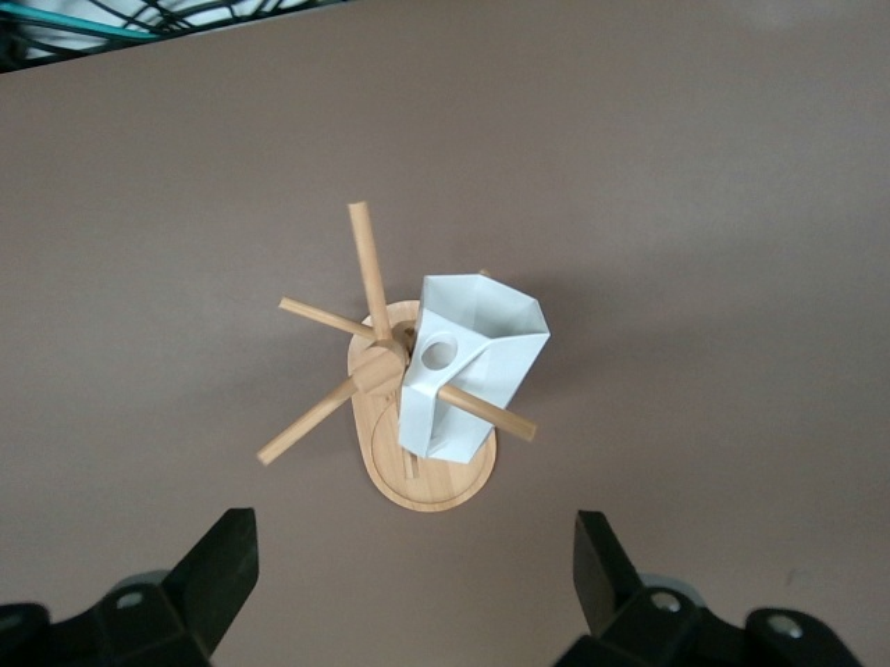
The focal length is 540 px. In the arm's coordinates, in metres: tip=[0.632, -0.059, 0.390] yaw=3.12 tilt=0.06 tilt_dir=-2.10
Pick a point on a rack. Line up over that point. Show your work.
Rack: pixel (431, 484)
Spot straight below the gripper: (425, 434)
Gap right in the picture ≈ -0.001 m
Gap up in the picture ≈ -0.102 m
Picture right, in the arm's axes = (cos(yaw), sin(yaw)) = (cos(3.12), sin(3.12)) = (-1.000, 0.022)
Picture up, in the arm's axes = (-sin(yaw), cos(yaw)) = (-0.022, -1.000)
Move = gap right * picture right + gap up * picture up = -0.001 * (-1.000, 0.022) + (-0.102) * (-0.022, -1.000) = (0.003, 0.102) m
New position = tip + move = (0.632, -0.059) + (0.003, 0.102) = (0.635, 0.043) m
Length of the move = sqrt(0.003^2 + 0.102^2) = 0.102 m
Lined up before moving (within 0.02 m)? 0.102 >= 0.02, so no
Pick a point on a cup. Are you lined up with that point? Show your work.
Cup: pixel (474, 364)
Spot straight below the gripper: (425, 434)
Gap right in the picture ≈ 0.028 m
Gap up in the picture ≈ 0.043 m
Picture right, in the arm's axes = (cos(yaw), sin(yaw)) = (cos(3.12), sin(3.12)) = (-1.000, 0.022)
Picture up, in the arm's axes = (-sin(yaw), cos(yaw)) = (-0.022, -1.000)
Move = gap right * picture right + gap up * picture up = 0.028 * (-1.000, 0.022) + 0.043 * (-0.022, -1.000) = (-0.029, -0.042) m
New position = tip + move = (0.632, -0.059) + (-0.029, -0.042) = (0.603, -0.101) m
Length of the move = sqrt((-0.029)^2 + (-0.042)^2) = 0.051 m
Lined up (within 0.02 m)? 0.051 >= 0.02, so no
